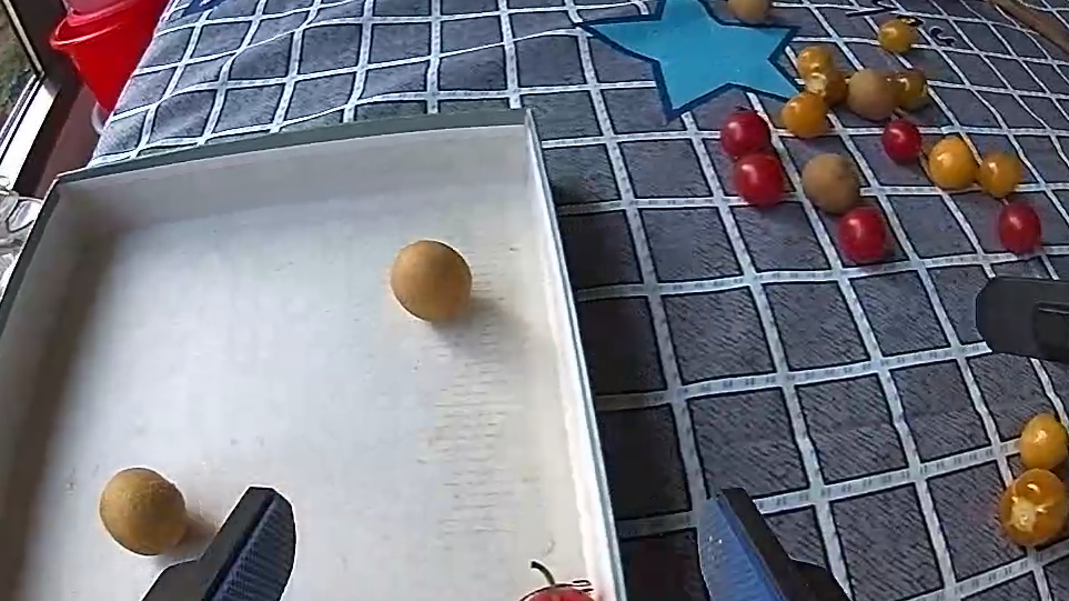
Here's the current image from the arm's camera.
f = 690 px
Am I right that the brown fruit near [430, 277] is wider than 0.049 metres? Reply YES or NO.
NO
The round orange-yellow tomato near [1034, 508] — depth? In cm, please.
Close to 16.0 centimetres.
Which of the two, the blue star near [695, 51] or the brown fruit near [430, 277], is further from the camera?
Probably the blue star.
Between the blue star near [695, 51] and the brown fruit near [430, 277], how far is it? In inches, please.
approx 8.5 inches
